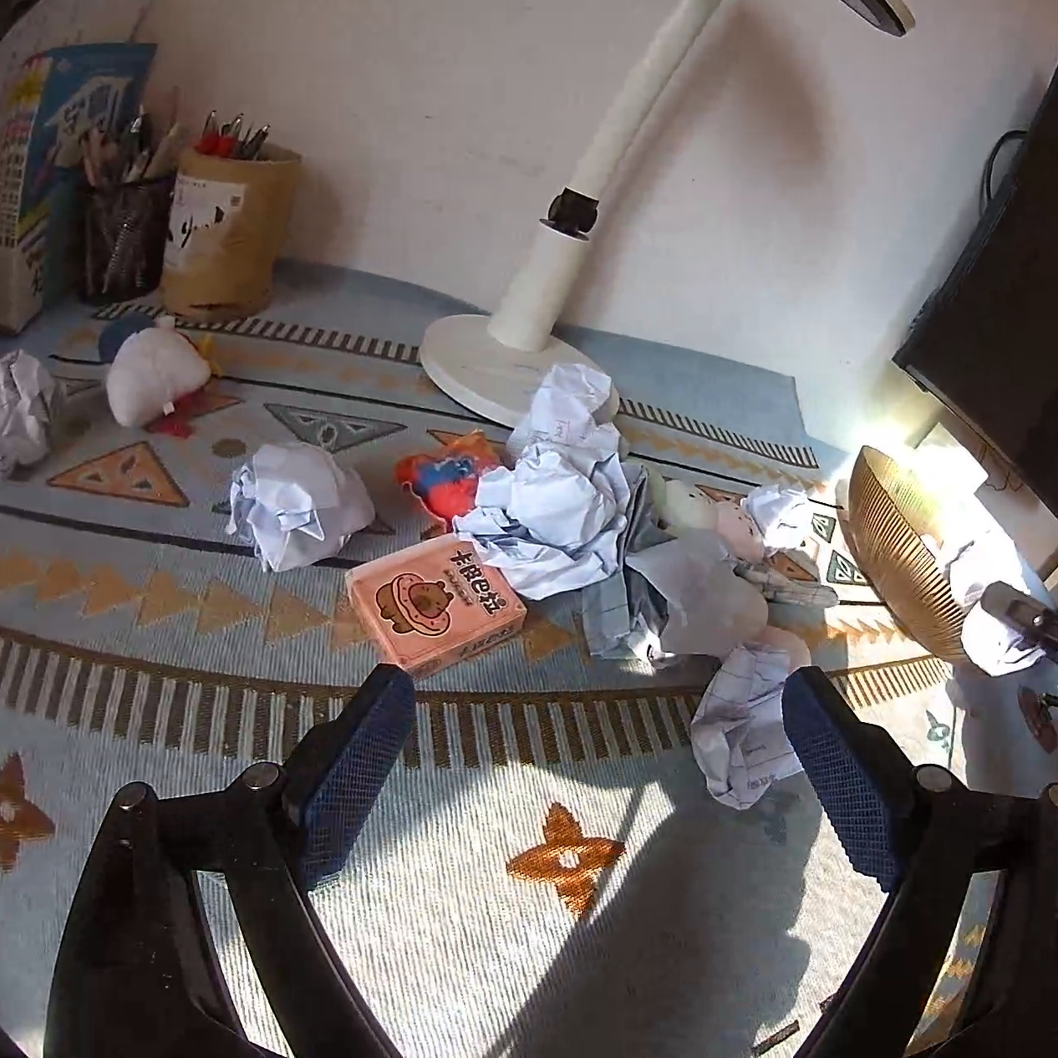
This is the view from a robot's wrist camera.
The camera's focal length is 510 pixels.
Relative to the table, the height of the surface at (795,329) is 11.5 cm.
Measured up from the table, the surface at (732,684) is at 2.7 cm.
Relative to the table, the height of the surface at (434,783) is 0.0 cm.
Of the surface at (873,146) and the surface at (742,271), the surface at (873,146) is higher.
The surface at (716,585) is 5.8 cm above the table.
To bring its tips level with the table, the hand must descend 7.1 cm.
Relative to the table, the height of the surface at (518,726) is 0.0 cm.
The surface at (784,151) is 27.8 cm above the table.
